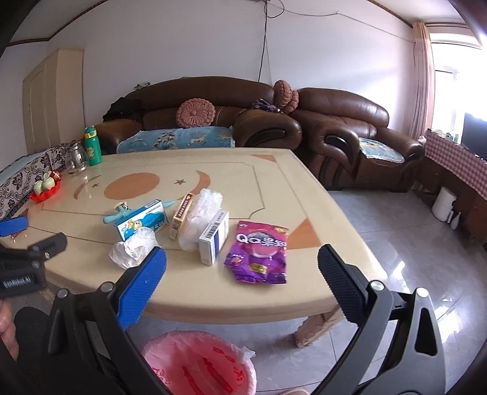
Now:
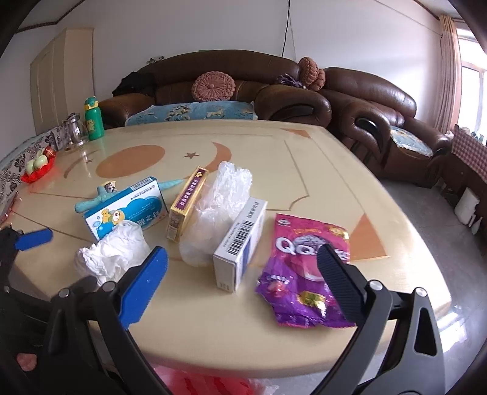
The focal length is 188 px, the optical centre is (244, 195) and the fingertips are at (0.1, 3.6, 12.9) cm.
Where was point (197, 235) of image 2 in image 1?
[189, 233]
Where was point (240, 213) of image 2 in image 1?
[212, 219]
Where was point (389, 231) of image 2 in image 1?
[327, 229]
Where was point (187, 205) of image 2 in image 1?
[182, 216]
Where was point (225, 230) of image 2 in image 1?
[204, 228]
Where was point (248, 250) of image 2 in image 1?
[217, 239]
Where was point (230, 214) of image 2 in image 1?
[208, 220]
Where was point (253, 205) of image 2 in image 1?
[220, 214]
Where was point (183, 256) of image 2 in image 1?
[181, 245]
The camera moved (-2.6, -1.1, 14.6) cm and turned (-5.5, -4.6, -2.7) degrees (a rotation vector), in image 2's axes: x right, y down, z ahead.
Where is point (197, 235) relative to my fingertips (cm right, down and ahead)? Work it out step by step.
Match in image 1: (189, 233)
Lens distortion: small
Corrected for the turn = (189, 233) rotated by (5.5, 4.6, 2.7) degrees = (204, 212)
Parallax in y = 212 - 235 = -23 px
Pixels from centre = 212 - 195 = 17 px
Depth = (focal length * move down - pixels from centre * move ahead) / parallax = (188 * (-1.1) - 17 * 14.6) / (-23) = (-206.8 - 248.2) / (-23) = -455 / (-23) = 19.8 cm
Right of the camera ≈ -5.0 cm
Down from the camera ≈ 4.4 cm
From the fingertips = (right, down, depth) - fingertips = (-5.0, 4.4, 19.8) - (0.1, 3.6, 12.9) = (-5.1, 0.8, 6.9) cm
Would closing now pinch that exact spot? no
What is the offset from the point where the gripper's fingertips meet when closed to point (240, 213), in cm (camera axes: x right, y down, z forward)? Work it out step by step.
Match in image 1: (212, 219)
Lens distortion: small
Corrected for the turn = (212, 219) rotated by (5.5, 4.6, 2.7) degrees = (227, 200)
Parallax in x = 227 - 240 = -13 px
Pixels from centre = 227 - 244 = -17 px
Depth = (focal length * move right - pixels from centre * move ahead) / parallax = (188 * (-2.6) - (-17) * 14.6) / (-13) = (-488.8 - (-248.2)) / (-13) = -240.6 / (-13) = 18.5 cm
Right of the camera = (x - centre x) * depth / focal length = (240 - 244) * 18.5 / 188 = -0.4 cm
Down from the camera = (y - centre y) * depth / focal length = (213 - 195) * 18.5 / 188 = 1.8 cm
From the fingertips = (right, down, depth) - fingertips = (-0.4, 1.8, 18.5) - (0.1, 3.6, 12.9) = (-0.5, -1.8, 5.6) cm
Would closing now pinch that exact spot? no
